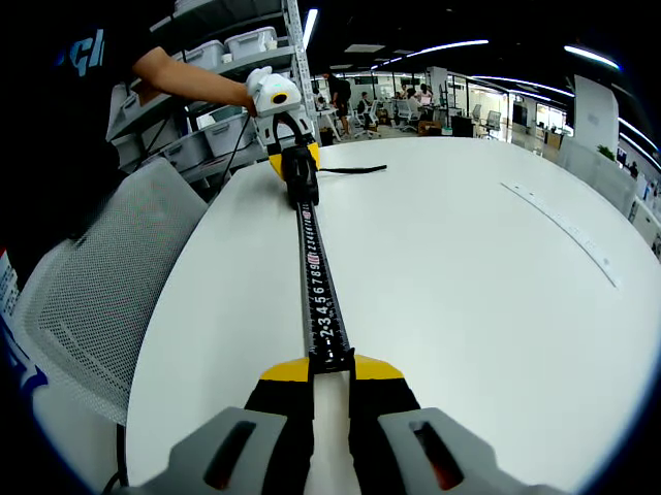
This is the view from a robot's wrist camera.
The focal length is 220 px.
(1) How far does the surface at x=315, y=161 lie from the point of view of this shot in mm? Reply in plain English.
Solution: Roughly 314 millimetres.
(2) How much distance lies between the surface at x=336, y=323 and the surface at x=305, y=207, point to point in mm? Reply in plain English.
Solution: Roughly 186 millimetres.
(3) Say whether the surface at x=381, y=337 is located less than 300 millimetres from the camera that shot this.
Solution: yep
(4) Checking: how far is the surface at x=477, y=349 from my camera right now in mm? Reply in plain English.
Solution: It's roughly 120 millimetres from the lens.
